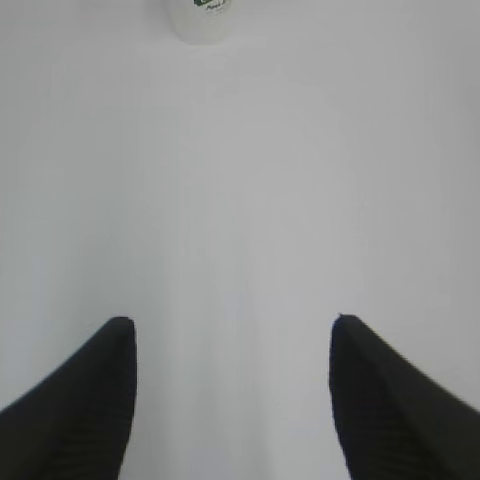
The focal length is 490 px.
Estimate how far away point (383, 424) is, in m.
0.09
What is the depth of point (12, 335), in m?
0.35
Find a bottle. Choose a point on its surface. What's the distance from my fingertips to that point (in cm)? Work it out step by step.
Where the fingertips would meet: at (233, 353), depth ~ 12.0 cm
Bottle: at (200, 20), depth ~ 45.7 cm
Ahead = object depth - fingertip depth = 45.7 - 12.0 = 33.7 cm
Right of the fingertips ~ -2.4 cm
Down from the fingertips ~ -22.0 cm
Straight-line distance = sqrt(ahead**2 + right**2 + down**2) = sqrt(33.7**2 + (-2.4)**2 + (-22.0)**2) = 40.3 cm
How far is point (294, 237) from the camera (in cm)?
38.2
